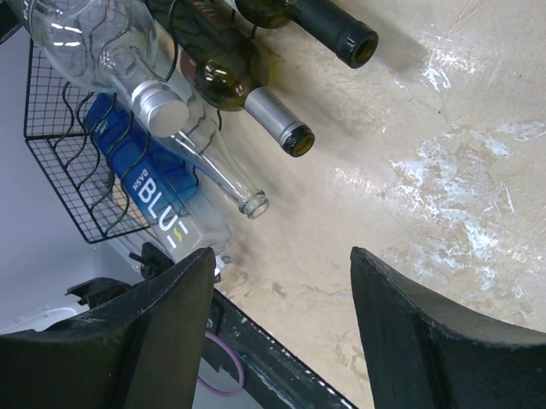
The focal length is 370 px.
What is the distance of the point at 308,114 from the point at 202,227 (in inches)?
6.97

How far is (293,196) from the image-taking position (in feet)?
1.342

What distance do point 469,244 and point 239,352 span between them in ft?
1.162

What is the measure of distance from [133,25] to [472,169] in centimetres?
28.9

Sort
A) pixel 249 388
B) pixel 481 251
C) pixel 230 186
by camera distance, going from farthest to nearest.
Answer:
pixel 249 388 → pixel 230 186 → pixel 481 251

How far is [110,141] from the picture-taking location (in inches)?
19.76

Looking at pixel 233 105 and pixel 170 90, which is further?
pixel 233 105

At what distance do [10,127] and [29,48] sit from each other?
123mm

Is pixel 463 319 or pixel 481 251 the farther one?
pixel 481 251

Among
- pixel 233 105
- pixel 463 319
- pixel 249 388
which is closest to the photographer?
pixel 463 319

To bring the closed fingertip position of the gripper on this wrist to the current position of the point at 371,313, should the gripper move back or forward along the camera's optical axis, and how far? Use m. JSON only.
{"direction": "back", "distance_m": 0.033}

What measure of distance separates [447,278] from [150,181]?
0.346m

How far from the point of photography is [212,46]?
345 mm

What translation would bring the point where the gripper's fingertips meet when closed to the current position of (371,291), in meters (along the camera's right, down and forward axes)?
(0.029, -0.001, -0.032)

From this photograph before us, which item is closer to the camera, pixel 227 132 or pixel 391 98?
pixel 391 98

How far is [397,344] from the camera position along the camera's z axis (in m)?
0.089

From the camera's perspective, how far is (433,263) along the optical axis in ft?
1.043

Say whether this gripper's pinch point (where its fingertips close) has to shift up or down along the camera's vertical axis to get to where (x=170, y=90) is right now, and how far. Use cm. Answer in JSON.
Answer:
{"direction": "up", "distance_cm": 11.0}

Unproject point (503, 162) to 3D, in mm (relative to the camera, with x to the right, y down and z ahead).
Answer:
(171, -31, 269)

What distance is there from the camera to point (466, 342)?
0.058 m

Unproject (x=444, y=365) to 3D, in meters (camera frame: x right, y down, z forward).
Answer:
(0.031, 0.029, 0.064)

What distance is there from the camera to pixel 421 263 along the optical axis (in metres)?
0.326

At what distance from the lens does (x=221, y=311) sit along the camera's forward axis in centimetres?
52.8

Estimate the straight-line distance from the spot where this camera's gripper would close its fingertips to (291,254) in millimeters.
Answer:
282

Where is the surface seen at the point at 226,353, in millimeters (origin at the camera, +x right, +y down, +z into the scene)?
(-67, 216, 534)

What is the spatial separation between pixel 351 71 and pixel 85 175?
0.376 m

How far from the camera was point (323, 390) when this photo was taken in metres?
0.430
